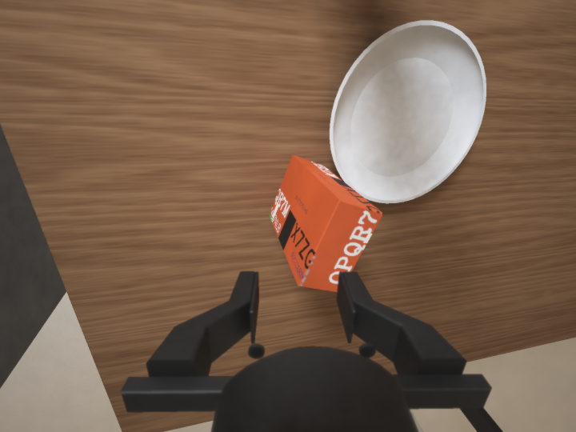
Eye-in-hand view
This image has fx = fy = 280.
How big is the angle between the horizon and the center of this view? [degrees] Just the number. 61
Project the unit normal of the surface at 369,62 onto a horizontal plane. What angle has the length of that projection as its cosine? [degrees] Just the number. 66
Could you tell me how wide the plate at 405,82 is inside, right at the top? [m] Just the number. 0.18
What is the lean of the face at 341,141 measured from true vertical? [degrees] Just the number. 68
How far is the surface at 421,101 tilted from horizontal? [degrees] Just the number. 0
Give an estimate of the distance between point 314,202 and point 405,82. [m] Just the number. 0.18
